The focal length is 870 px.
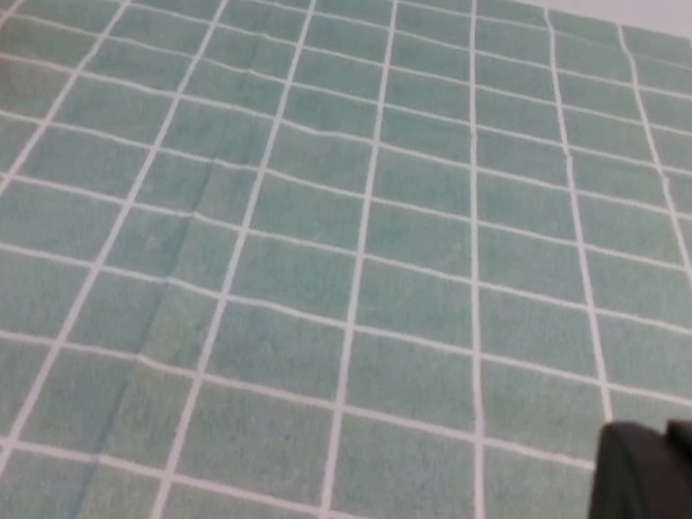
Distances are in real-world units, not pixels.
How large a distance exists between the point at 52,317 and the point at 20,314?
0.011 meters

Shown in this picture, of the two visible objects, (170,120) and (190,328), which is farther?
(170,120)

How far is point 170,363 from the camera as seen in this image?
11.75 inches

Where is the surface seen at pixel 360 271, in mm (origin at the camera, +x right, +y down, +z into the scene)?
(6, 5, 355)

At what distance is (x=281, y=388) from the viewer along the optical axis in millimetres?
301

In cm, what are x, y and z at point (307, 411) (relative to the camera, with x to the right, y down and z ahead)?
(-1.3, 5.2, 29.7)

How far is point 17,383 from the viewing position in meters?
0.278

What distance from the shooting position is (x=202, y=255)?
342 millimetres

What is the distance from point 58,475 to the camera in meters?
0.258

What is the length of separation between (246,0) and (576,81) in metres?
0.199

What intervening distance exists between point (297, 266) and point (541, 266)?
0.361 ft

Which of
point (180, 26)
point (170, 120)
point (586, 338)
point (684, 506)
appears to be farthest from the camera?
point (180, 26)

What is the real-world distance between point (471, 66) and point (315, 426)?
28.1 cm

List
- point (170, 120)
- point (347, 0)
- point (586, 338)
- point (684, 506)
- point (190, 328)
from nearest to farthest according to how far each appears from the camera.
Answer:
point (684, 506) → point (190, 328) → point (586, 338) → point (170, 120) → point (347, 0)

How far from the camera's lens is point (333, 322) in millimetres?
330

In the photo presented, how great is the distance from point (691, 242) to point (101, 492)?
0.297 m

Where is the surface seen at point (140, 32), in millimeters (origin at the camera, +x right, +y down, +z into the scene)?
(-109, -121, 457)

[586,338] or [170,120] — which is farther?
[170,120]

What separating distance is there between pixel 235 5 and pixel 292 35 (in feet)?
0.138

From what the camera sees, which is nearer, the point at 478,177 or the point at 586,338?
the point at 586,338

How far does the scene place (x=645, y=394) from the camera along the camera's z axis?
340mm

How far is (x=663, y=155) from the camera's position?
1.556ft

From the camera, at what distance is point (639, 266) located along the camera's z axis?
1.308ft
